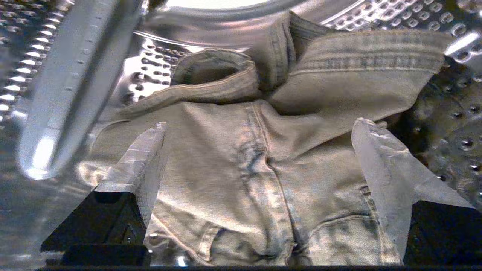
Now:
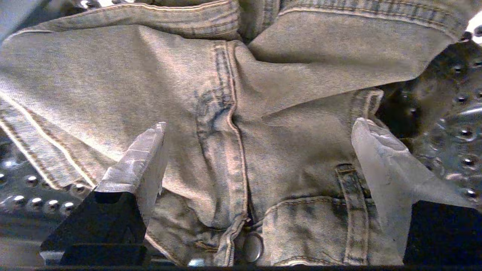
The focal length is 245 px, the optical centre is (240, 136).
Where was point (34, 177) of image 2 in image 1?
hidden
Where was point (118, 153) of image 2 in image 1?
[186, 204]
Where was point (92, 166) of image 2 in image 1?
[168, 217]
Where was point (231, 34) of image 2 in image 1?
[254, 93]
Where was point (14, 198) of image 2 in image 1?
hidden
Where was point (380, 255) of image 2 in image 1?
hidden
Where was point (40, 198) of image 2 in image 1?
hidden
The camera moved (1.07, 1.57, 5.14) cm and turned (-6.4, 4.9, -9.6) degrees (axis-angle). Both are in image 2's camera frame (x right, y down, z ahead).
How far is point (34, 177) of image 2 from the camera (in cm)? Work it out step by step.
Match in image 1: hidden, so can't triangulate
Estimated depth ~ 20.7 cm
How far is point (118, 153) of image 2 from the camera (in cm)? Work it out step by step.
Match in image 1: (186, 204)
Lens distortion: small
Corrected for the turn = (186, 204) rotated by (6.4, -4.9, 9.6) degrees = (157, 165)
Shift in x = 157 - 118 = 39 px
Pixels from centre = 157 - 240 = -83 px
Depth = (focal length * move right - pixels from centre * move ahead) / shift = (245 * 1.07 - (-83) * 5.14) / 39 = (262.15 - (-426.62)) / 39 = 688.77 / 39 = 17.7 cm
